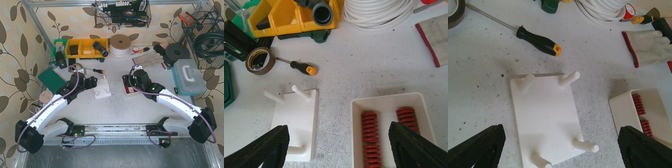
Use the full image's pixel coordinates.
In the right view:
the black-and-orange screwdriver @ (x=539, y=41) relative to gripper: Left 5 cm / up 3 cm / forward 22 cm.
the white peg plate @ (x=546, y=115) left/right of gripper: Left.
axial distance tip to the white peg plate @ (x=546, y=115): 13 cm.
